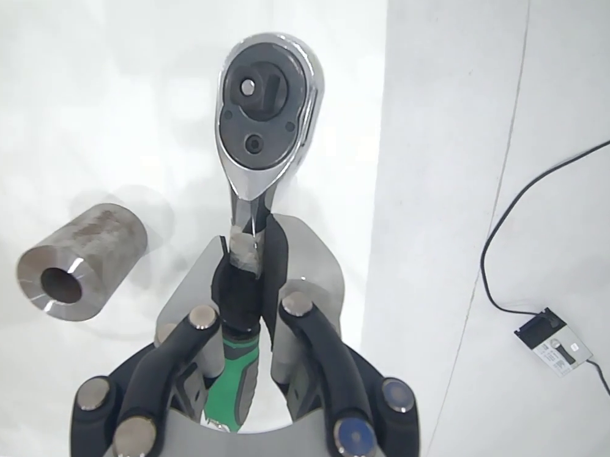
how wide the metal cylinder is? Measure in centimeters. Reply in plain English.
3.6 cm
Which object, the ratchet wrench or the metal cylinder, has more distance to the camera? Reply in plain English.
My answer is the metal cylinder.
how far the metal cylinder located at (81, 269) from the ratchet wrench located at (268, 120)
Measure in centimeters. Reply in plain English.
Close to 9.1 cm.
